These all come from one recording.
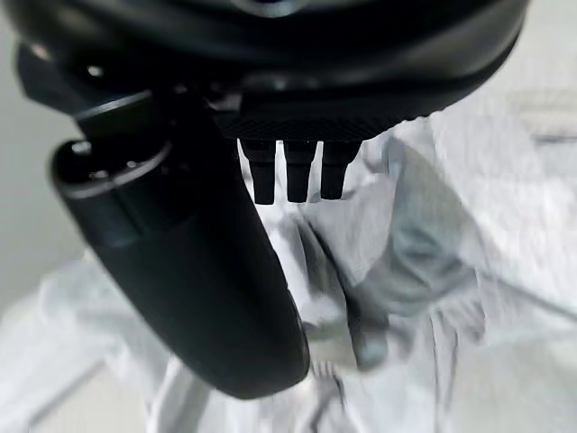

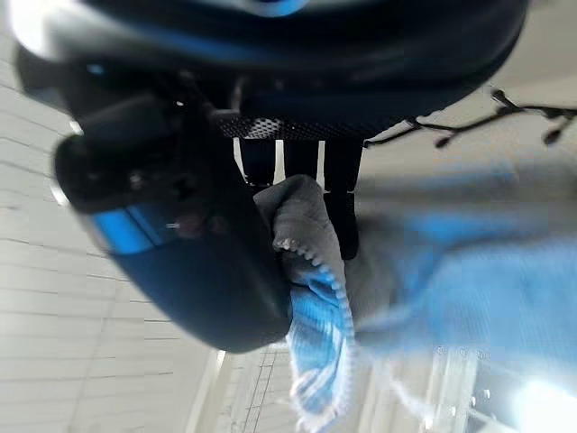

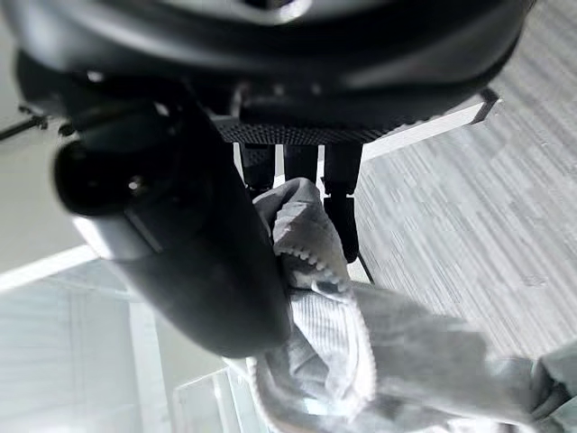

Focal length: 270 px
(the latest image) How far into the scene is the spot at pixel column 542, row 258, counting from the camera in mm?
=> Approximately 895 millimetres.
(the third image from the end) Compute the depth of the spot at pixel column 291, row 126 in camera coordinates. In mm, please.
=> Approximately 66 millimetres.
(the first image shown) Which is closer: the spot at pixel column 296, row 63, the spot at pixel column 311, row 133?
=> The spot at pixel column 296, row 63.
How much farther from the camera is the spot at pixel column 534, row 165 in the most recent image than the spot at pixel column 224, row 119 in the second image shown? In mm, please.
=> 752 millimetres.
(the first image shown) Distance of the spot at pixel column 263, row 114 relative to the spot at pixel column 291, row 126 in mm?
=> Approximately 9 millimetres.
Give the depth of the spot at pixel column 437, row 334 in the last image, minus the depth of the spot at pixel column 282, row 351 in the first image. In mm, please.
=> 60 millimetres.
